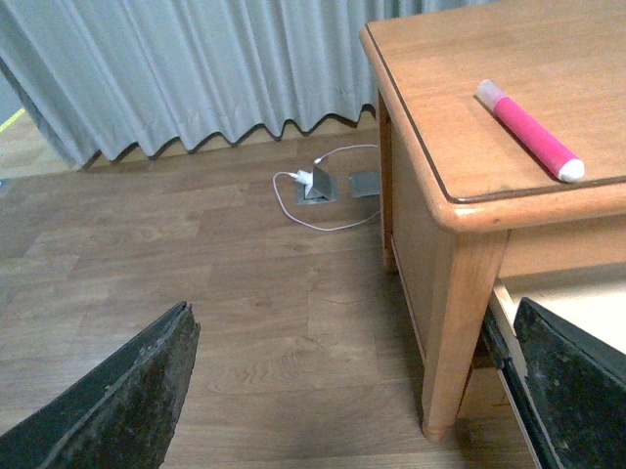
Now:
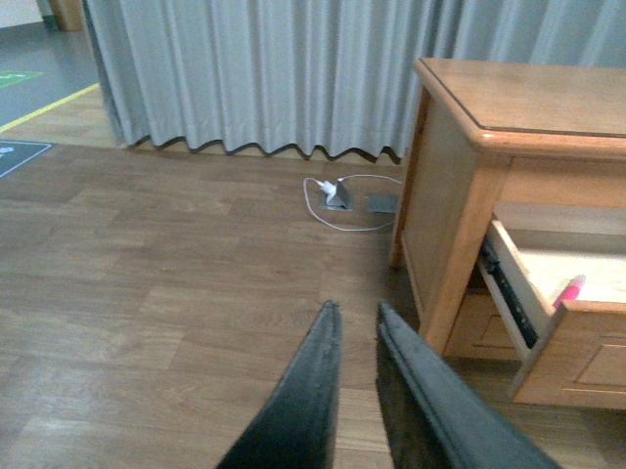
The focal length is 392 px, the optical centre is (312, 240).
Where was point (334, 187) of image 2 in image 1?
[310, 175]
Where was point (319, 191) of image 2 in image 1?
[295, 182]
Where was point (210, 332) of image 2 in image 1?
[189, 403]
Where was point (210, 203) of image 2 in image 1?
[176, 224]
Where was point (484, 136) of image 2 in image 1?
[458, 214]
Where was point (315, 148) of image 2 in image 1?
[285, 123]
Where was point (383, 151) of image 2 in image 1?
[364, 110]
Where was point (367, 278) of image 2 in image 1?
[361, 293]
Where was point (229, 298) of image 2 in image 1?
[206, 351]
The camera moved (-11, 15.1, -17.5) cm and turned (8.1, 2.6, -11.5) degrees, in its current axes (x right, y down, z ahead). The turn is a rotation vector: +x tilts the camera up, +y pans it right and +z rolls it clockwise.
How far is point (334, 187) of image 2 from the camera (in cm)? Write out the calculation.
Same point in image 1: (310, 175)
Lens distortion: small
With the camera's turn undone = (310, 175) rotated by (-8.1, -2.6, 11.5) degrees = (300, 230)
Shift in y = 230 − 187 = 43 px
Pixels from centre = 230 − 240 = -10 px
Depth = (focal length × move down − pixels from centre × move ahead) / shift = (392 × 15.1 − (-10) × (-17.5)) / 43 = (5919.2 − 175) / 43 = 5744.2 / 43 = 133.6 cm
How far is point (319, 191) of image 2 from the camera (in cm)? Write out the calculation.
Same point in image 1: (295, 182)
Lens distortion: small
With the camera's turn undone = (295, 182) rotated by (-8.1, -2.6, 11.5) degrees = (284, 233)
Shift in y = 233 − 191 = 42 px
Pixels from centre = 233 − 240 = -7 px
Depth = (focal length × move down − pixels from centre × move ahead) / shift = (392 × 15.1 − (-7) × (-17.5)) / 42 = (5919.2 − 122.5) / 42 = 5796.7 / 42 = 138.0 cm
